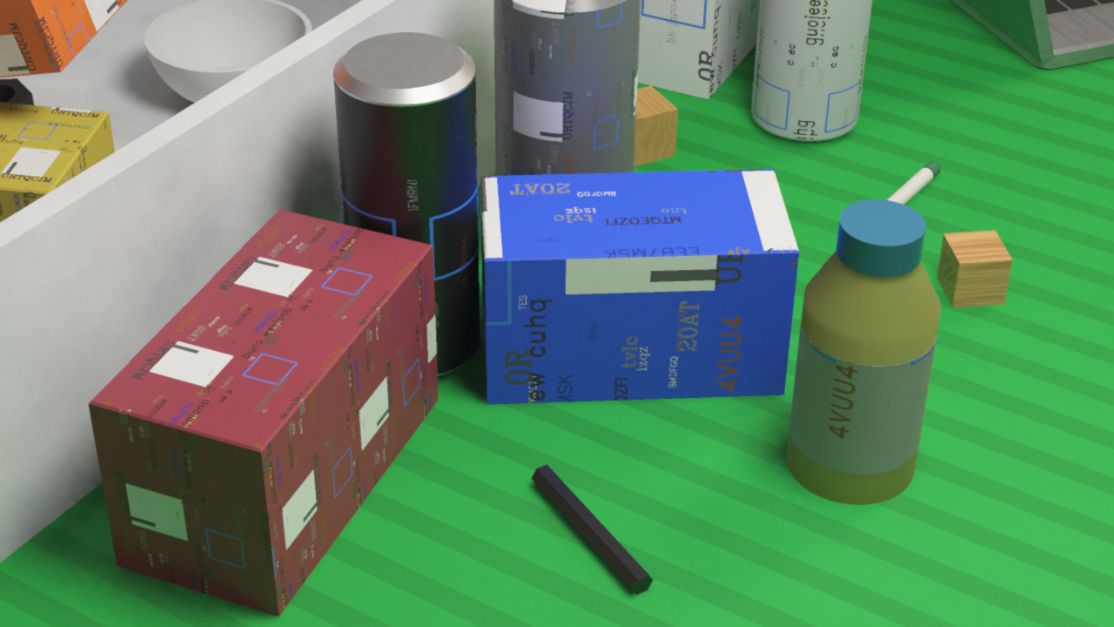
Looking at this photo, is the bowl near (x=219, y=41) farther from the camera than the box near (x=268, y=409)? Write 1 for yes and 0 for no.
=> 1
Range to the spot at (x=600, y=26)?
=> 73 cm
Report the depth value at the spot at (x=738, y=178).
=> 74 cm
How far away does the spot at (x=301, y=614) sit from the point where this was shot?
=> 64 cm
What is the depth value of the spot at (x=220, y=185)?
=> 70 cm
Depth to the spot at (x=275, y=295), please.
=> 66 cm
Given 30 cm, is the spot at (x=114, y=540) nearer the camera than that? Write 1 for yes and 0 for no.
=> 0
